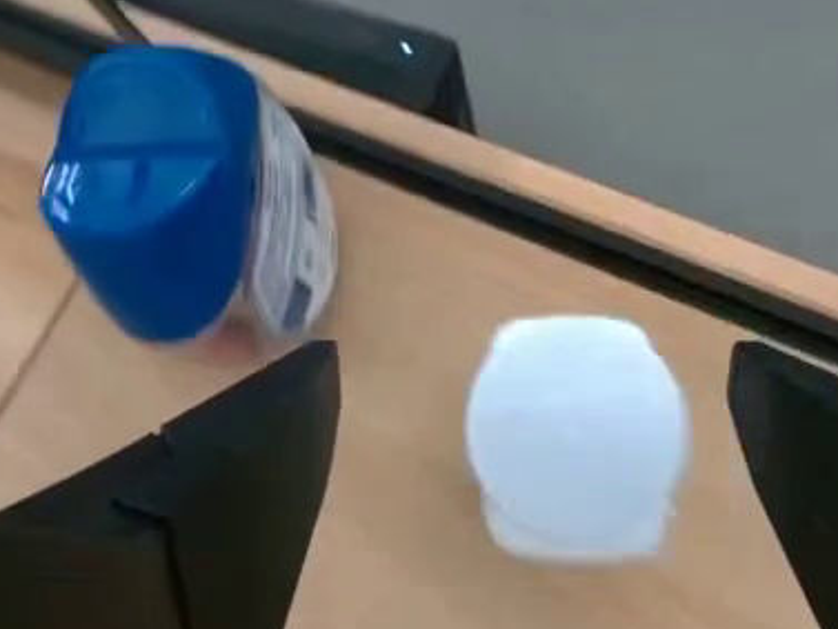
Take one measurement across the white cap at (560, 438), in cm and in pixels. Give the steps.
Physical span ≈ 3.9 cm
Edge pixels: (467, 438), (687, 438)
Span in pixels = 687 − 467 = 220 px
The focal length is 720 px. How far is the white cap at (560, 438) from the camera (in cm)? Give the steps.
Depth = focal length × physical span ÷ span in pixels = 720 × 3.9 ÷ 220 = 12.8 cm
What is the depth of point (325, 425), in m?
0.098
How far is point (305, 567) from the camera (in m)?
0.206
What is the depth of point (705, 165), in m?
1.170
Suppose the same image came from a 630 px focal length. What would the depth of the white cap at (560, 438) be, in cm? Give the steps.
Depth = focal length × physical span ÷ span in pixels = 630 × 3.9 ÷ 220 = 11.2 cm
